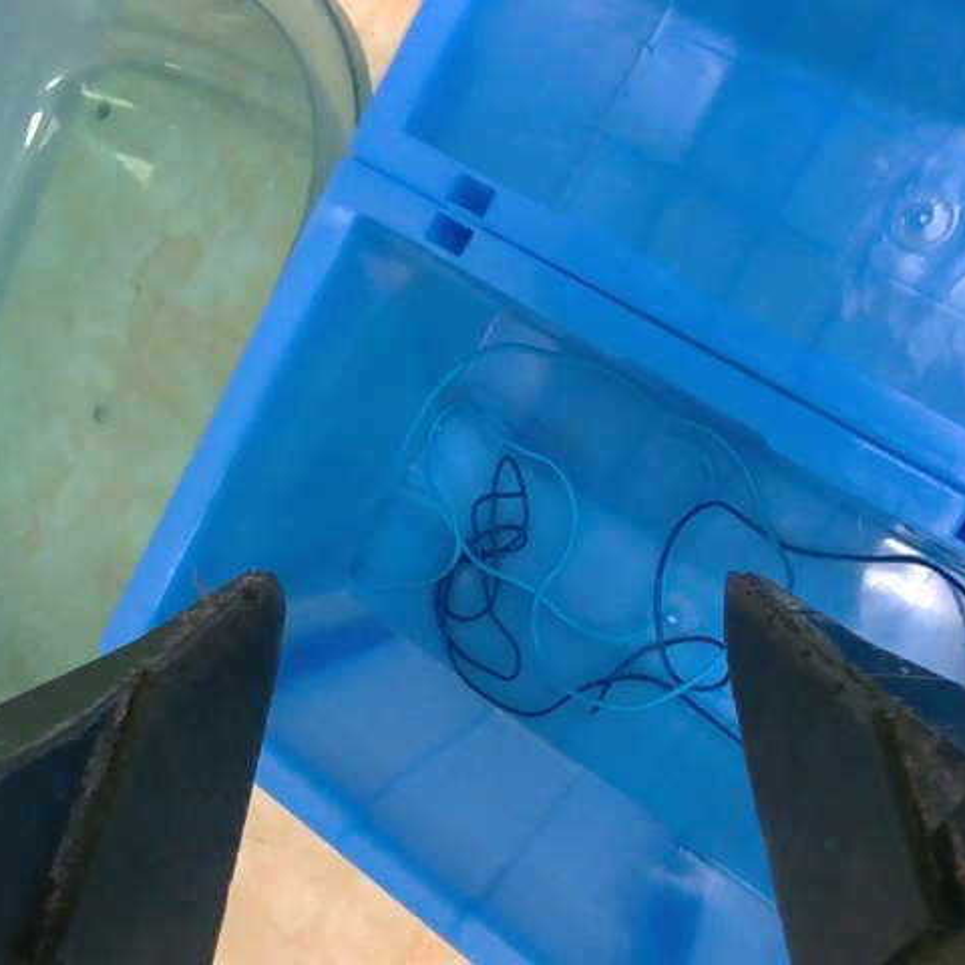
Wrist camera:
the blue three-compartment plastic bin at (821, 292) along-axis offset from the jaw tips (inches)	5.8
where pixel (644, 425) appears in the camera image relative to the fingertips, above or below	above
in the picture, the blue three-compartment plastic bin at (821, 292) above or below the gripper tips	above
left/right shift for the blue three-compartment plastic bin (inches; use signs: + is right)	+4.1
